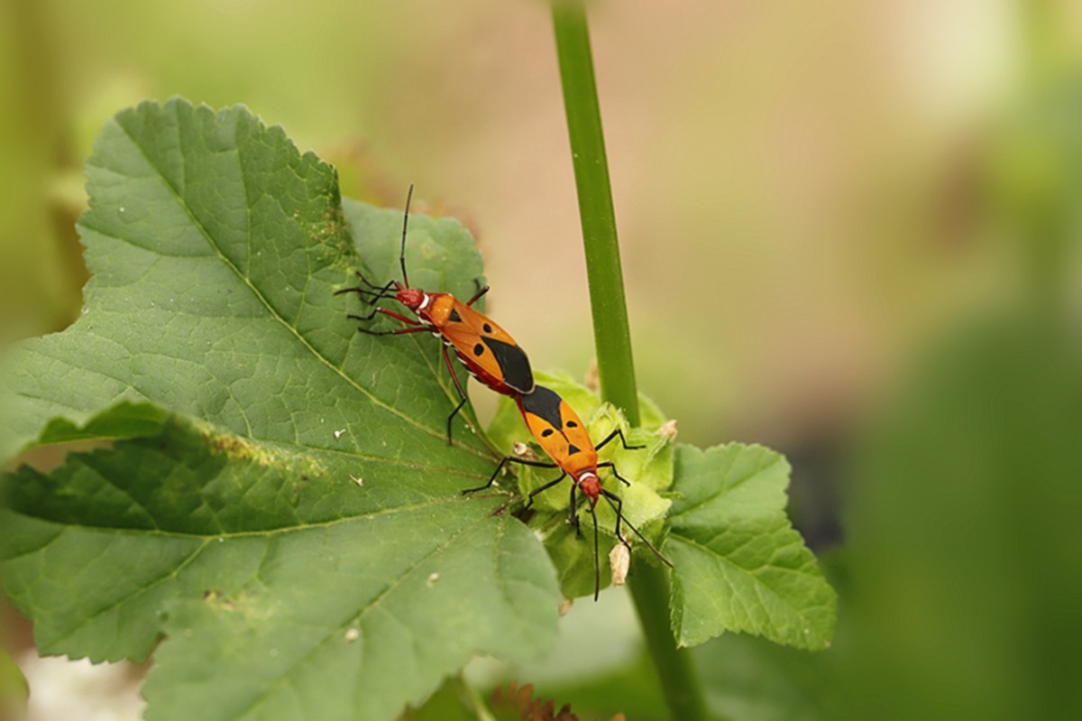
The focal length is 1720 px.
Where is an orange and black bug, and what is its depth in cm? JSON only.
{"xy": [451, 328], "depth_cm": 13.9}
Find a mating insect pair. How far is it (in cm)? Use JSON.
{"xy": [504, 380], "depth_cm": 13.8}
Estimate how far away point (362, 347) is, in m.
0.134
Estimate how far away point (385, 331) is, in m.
0.135
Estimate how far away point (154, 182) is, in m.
0.133
